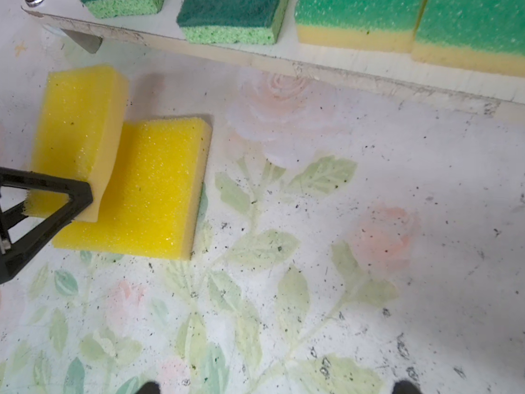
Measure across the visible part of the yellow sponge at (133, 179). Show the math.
Real span ≈ 11.3 cm
Edges: (121, 253), (143, 121)
Apparent span = √((143 − 121)² + (253 − 121)²) = 134 px
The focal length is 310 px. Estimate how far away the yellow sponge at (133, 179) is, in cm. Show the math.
Distance = focal length × real span / apparent span = 310 × 11.3 / 134 = 26.1 cm
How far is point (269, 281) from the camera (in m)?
0.239
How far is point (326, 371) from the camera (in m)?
0.213
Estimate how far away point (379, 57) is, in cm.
18.0
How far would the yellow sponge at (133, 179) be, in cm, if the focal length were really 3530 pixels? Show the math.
Distance = focal length × real span / apparent span = 3530 × 11.3 / 134 = 297.7 cm
